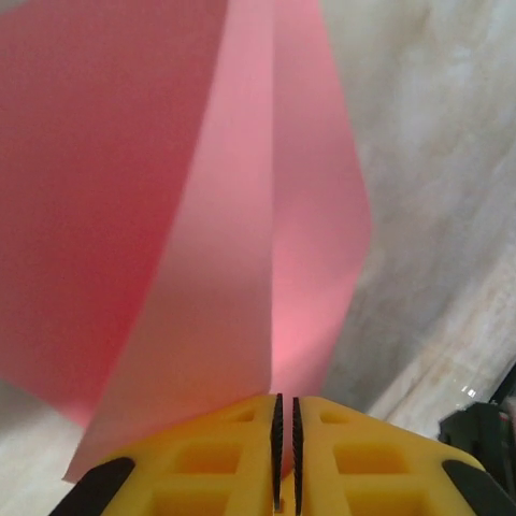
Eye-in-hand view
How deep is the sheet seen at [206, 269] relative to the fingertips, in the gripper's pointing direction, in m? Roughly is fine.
About 0.02 meters, forward only.
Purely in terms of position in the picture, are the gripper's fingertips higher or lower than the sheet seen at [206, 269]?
In the picture, the gripper's fingertips appear lower than the sheet seen at [206, 269].
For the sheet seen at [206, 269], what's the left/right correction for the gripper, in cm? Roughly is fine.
Estimate: 2 centimeters left.
